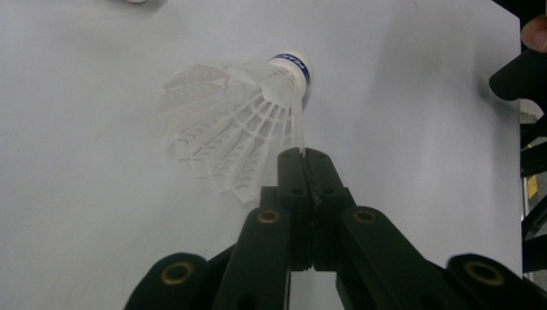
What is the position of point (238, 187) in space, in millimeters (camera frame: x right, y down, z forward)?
(-15, 13, 115)

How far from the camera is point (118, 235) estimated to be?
11.1 cm

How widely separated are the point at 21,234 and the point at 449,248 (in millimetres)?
195

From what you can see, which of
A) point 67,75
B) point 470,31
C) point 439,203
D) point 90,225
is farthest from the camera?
point 470,31

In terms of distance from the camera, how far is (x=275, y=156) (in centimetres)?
12.6

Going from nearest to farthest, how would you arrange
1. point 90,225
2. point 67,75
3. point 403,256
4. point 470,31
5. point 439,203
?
point 403,256, point 90,225, point 67,75, point 439,203, point 470,31

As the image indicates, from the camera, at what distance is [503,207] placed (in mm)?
172

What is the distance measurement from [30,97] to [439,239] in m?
0.211

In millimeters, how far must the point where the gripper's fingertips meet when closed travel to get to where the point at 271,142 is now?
22

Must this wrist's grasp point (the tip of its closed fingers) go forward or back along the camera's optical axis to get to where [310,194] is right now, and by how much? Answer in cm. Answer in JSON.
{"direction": "back", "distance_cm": 3.1}

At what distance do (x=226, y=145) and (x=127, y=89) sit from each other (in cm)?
6.0

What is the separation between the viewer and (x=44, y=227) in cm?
10.5

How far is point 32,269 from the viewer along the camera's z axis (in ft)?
0.326

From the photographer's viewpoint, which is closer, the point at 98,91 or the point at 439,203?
the point at 98,91

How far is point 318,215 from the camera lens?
0.078 m

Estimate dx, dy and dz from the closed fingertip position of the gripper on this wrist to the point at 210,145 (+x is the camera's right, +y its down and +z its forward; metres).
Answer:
(-0.037, -0.012, 0.008)

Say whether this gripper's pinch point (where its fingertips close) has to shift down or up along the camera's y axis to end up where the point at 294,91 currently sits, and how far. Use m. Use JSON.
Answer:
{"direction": "up", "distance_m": 0.040}

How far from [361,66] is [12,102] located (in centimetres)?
18.9

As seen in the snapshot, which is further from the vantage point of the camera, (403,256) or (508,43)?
(508,43)

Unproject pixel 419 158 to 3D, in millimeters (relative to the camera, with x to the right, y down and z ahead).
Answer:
(89, 2, 170)

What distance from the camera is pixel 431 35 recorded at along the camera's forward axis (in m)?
0.226

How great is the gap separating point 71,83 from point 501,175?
0.255m

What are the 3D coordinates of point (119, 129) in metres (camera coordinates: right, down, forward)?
(-0.071, -0.012, 0.128)

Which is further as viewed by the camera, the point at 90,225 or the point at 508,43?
the point at 508,43

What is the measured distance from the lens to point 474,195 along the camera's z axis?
169 mm

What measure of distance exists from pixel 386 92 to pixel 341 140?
0.182ft

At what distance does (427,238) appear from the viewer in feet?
0.486
